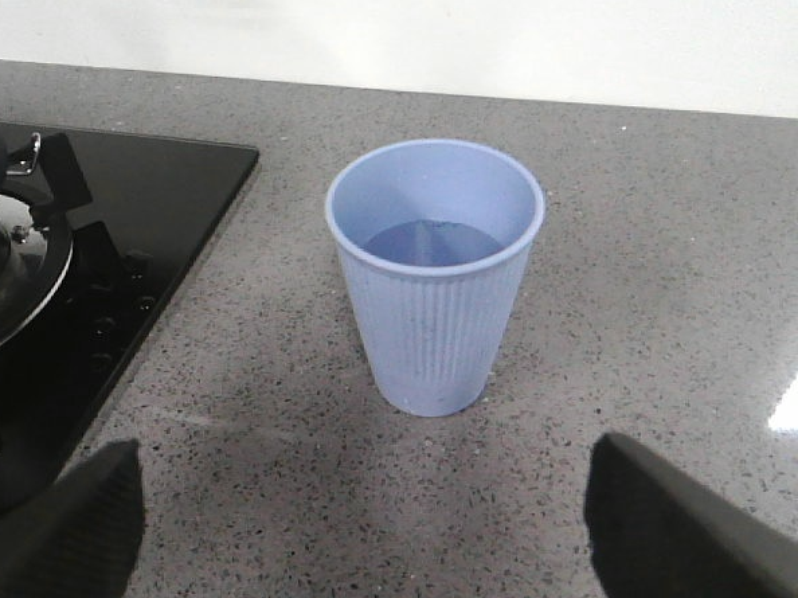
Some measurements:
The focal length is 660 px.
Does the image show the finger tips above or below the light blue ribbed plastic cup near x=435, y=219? below
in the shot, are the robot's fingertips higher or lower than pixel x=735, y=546 higher
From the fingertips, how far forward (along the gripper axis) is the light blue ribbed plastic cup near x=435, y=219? 7.1 inches
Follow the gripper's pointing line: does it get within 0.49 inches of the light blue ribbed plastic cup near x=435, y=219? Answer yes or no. no
